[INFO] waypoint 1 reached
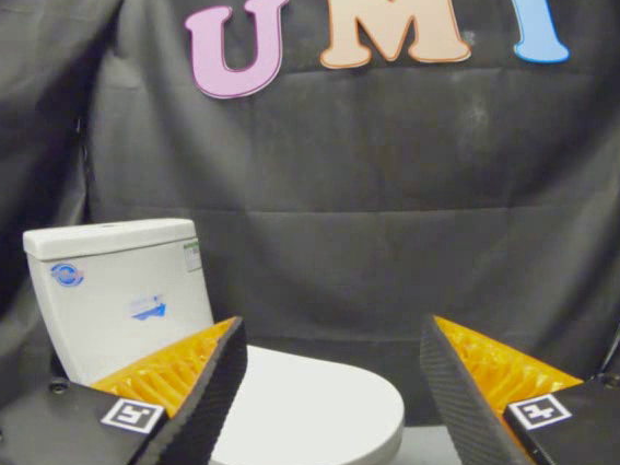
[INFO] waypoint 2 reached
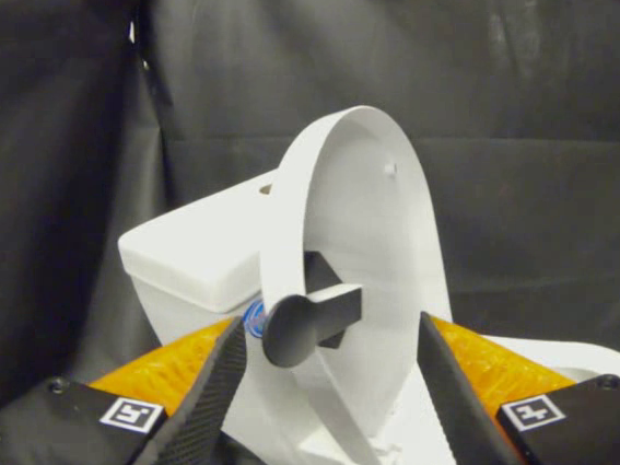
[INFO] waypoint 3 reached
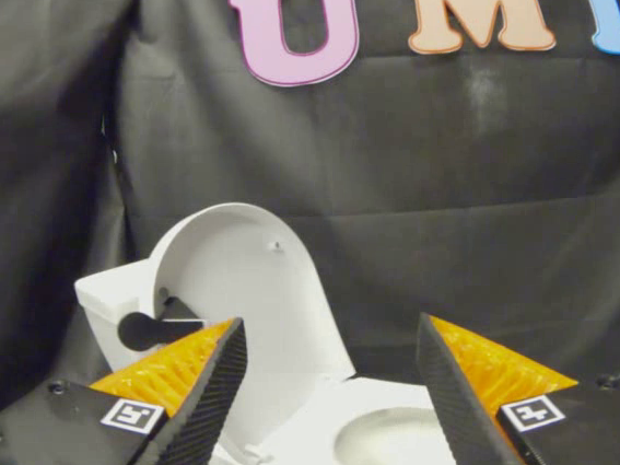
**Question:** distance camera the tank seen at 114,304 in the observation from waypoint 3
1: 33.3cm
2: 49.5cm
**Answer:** 1

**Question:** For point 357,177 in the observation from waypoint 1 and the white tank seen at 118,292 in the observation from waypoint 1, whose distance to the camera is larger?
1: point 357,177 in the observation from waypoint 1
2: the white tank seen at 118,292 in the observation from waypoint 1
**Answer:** 1

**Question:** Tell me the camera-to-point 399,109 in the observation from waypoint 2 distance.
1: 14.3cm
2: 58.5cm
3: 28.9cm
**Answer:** 2

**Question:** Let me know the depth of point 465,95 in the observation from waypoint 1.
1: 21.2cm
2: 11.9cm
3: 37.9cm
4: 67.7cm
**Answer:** 4

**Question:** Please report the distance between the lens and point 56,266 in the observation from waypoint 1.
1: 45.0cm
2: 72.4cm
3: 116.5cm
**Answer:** 1

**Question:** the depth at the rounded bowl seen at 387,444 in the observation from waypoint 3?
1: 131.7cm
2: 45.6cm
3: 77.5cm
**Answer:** 2

